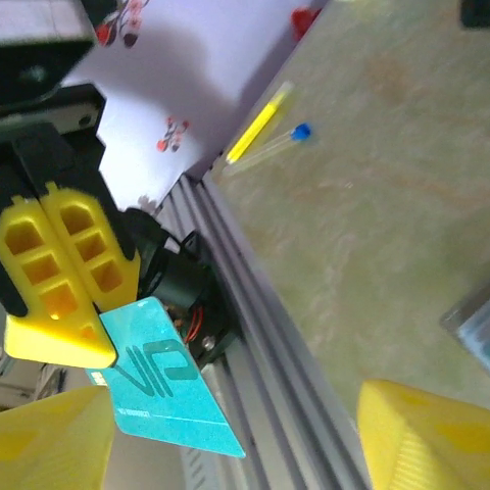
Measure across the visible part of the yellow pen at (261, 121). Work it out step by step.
True size ≈ 13.5 cm
Edges: (228, 163), (291, 84)
Apparent size = √((291 - 228)² + (163 - 84)²) = 101 px
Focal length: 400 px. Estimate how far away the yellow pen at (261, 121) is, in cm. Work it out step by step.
Depth = focal length · true size / apparent size = 400 · 13.5 / 101 = 53.5 cm
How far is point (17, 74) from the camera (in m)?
0.100
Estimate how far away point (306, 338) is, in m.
0.315
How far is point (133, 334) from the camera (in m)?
0.127
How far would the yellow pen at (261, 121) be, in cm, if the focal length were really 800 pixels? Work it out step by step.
Depth = focal length · true size / apparent size = 800 · 13.5 / 101 = 106.9 cm
